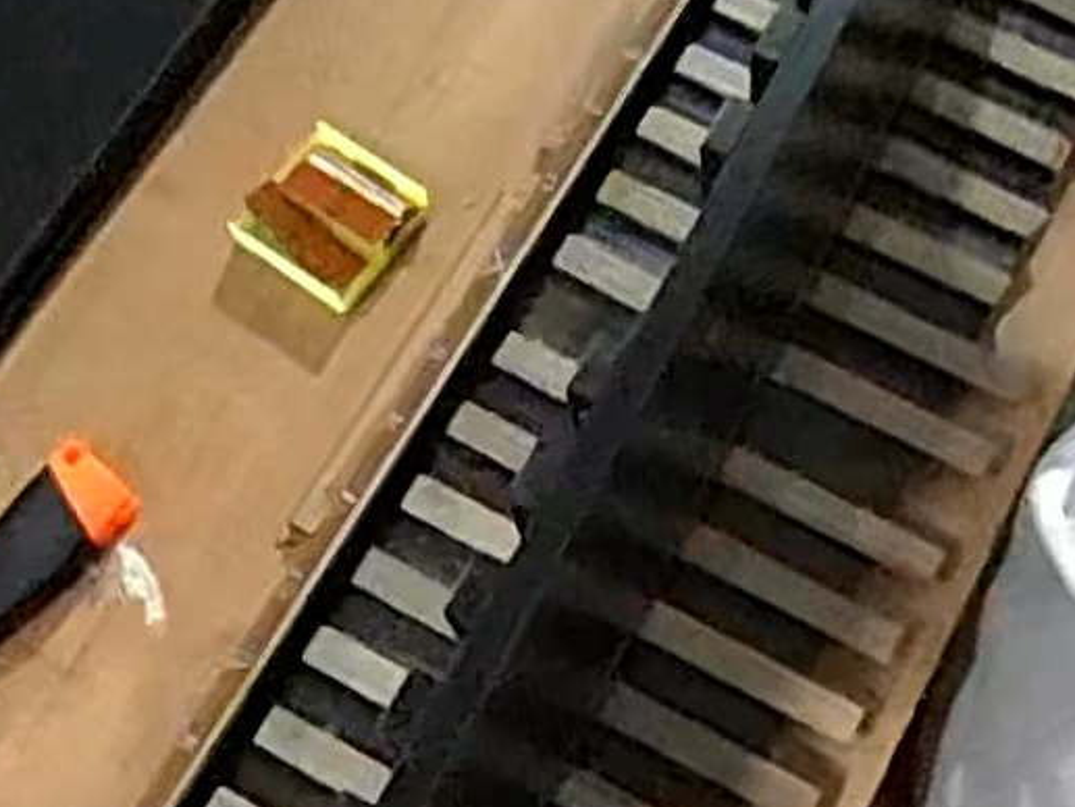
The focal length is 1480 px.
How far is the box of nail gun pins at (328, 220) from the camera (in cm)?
65.6
